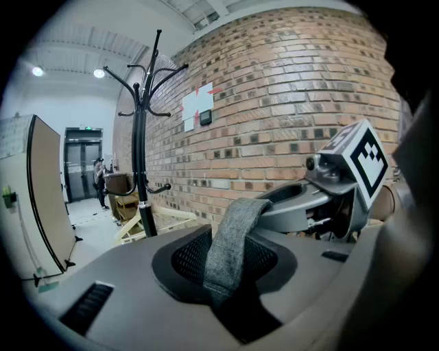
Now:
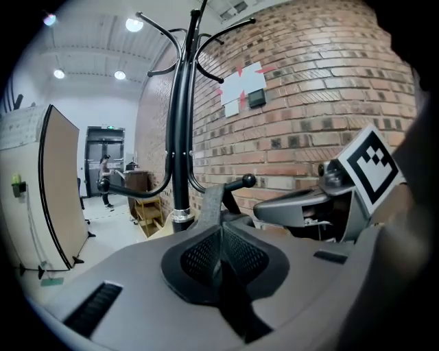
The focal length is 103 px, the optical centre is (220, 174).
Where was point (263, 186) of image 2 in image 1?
[210, 186]
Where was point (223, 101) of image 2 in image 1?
[183, 117]
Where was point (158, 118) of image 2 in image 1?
hidden
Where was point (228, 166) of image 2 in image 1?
[187, 171]
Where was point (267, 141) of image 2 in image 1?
[211, 152]
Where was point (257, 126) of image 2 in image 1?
[205, 140]
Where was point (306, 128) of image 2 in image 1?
[238, 143]
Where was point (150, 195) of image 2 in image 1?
[127, 195]
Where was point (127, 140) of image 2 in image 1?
[105, 141]
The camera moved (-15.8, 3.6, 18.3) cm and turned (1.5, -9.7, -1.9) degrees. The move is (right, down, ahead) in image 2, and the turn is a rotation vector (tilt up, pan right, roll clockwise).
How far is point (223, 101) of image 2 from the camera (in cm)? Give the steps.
Same point in image 1: (183, 117)
Lens distortion: too large to triangulate
Depth by eye ≈ 56.8 cm
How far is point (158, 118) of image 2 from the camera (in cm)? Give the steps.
Same point in image 1: hidden, so can't triangulate
Depth by eye ≈ 136.9 cm
